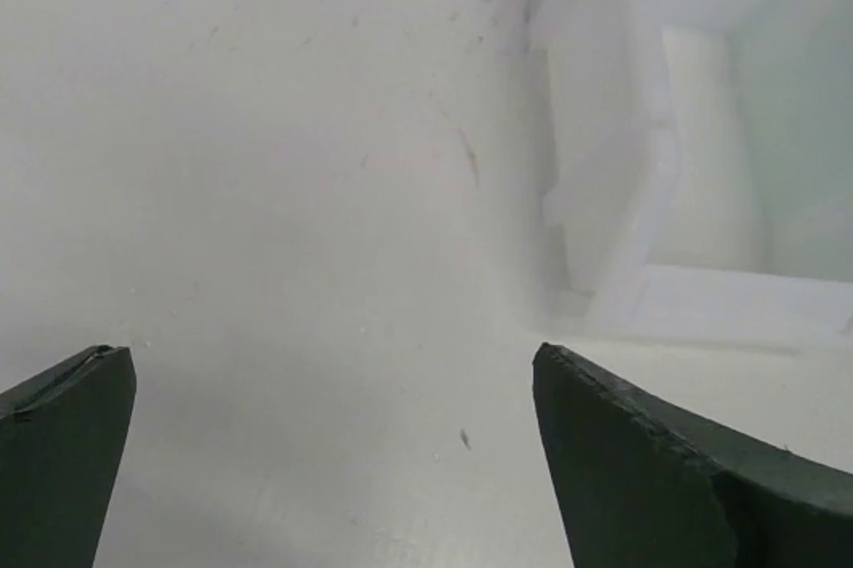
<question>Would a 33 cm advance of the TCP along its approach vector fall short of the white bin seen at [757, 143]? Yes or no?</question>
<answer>No.</answer>
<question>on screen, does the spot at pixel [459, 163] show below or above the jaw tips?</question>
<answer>Above.</answer>
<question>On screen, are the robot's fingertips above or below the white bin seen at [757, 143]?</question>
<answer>Below.</answer>
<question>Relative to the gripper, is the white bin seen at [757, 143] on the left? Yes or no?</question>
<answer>No.</answer>
